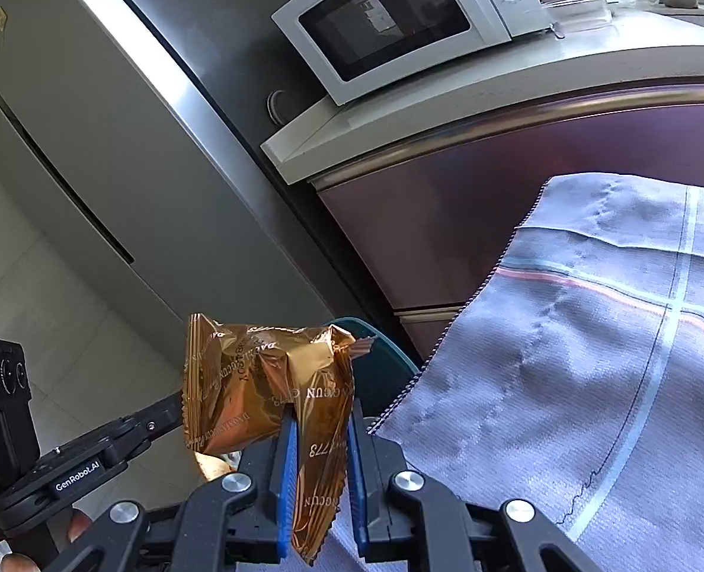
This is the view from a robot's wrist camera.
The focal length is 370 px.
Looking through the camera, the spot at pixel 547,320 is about 18.8 cm away.
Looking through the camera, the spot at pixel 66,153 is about 58.7 cm away.
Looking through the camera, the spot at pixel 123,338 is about 116.5 cm away.
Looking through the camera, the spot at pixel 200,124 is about 48.6 cm away.
